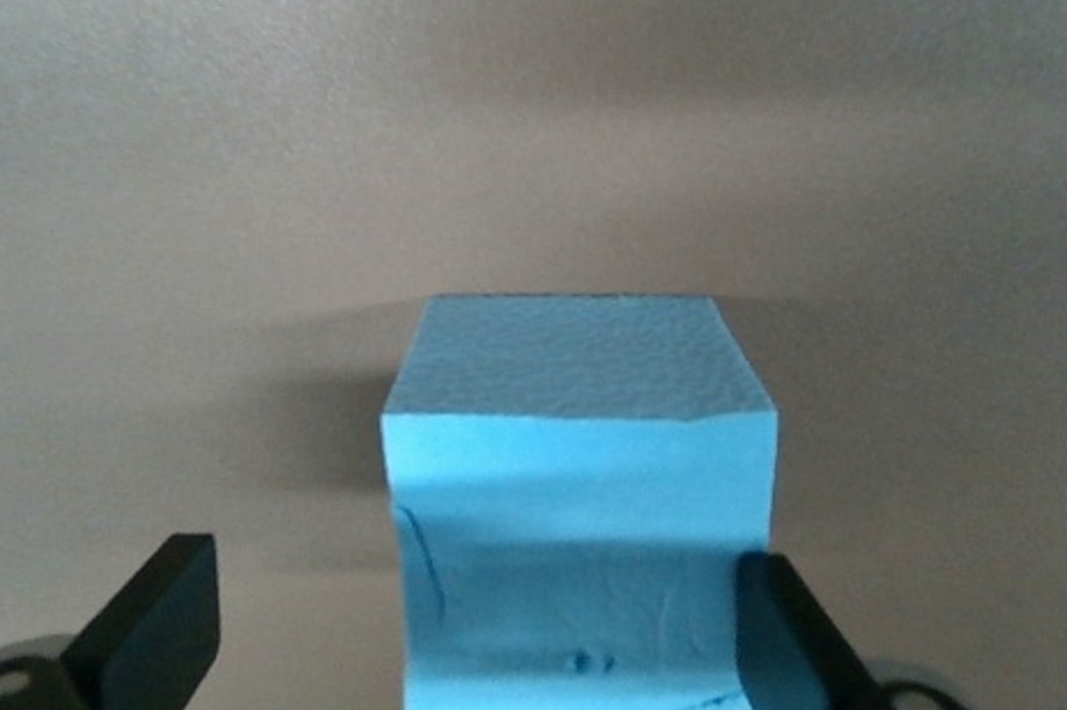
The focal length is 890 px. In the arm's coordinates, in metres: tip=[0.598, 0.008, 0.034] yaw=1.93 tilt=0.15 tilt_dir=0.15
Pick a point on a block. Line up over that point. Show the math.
Block: at (573, 525)
Where the gripper would land: (480, 594)
Gap right in the picture ~ 0.018 m
Gap up in the picture ~ 0.024 m
Picture right, in the arm's axes = (cos(yaw), sin(yaw)) = (cos(1.93), sin(1.93)) = (-0.352, 0.936)
Picture up, in the arm's axes = (-sin(yaw), cos(yaw)) = (-0.936, -0.352)
Move = gap right * picture right + gap up * picture up = 0.018 * (-0.352, 0.936) + 0.024 * (-0.936, -0.352) = (-0.029, 0.008) m
Target = tip + move = (0.598, 0.008) + (-0.029, 0.008) = (0.569, 0.016) m
Distance to move = sqrt((-0.029)**2 + 0.008**2) = 0.030 m
Lined up before moving (within 0.02 m)? 0.030 >= 0.02, so no
